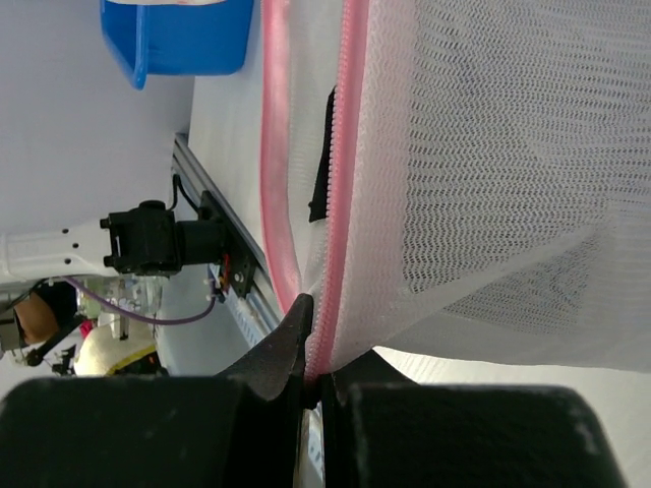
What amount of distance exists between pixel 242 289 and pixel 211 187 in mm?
191

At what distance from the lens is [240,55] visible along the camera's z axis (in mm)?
480

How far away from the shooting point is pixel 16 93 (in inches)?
24.00

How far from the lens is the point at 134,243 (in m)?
0.480

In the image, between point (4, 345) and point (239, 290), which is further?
point (4, 345)

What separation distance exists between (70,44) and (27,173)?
0.231 m

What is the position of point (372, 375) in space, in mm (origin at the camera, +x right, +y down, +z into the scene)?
(9, 24, 76)

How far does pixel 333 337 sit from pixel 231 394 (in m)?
0.065

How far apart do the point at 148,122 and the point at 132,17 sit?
17.8 centimetres

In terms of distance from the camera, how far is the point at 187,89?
735mm

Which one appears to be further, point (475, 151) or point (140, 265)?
point (140, 265)

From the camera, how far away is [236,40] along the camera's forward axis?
0.464 meters

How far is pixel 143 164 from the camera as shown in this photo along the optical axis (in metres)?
0.770

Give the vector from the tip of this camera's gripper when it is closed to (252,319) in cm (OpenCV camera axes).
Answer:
(-9.1, 7.4, 36.9)

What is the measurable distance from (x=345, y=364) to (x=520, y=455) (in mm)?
55

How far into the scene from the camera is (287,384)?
69 mm

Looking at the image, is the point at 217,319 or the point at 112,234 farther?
the point at 217,319

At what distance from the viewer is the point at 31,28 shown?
22.77 inches

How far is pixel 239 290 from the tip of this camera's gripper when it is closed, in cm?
40.5

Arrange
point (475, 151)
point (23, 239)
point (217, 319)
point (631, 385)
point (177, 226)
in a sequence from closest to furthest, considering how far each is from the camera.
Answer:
point (475, 151) → point (631, 385) → point (23, 239) → point (177, 226) → point (217, 319)

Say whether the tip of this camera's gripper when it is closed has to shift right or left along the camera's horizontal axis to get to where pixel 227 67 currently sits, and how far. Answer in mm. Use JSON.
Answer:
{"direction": "left", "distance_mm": 115}

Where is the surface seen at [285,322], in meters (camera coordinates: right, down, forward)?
(-0.011, 0.021, 0.109)

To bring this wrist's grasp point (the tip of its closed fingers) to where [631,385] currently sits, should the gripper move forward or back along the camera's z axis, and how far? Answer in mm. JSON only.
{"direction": "forward", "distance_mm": 31}

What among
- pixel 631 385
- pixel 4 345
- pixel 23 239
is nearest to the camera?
pixel 631 385

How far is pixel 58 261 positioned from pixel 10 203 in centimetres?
35.4

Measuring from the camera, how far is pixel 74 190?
0.733 meters

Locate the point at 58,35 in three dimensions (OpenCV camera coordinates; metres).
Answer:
(-0.405, -0.322, 0.597)
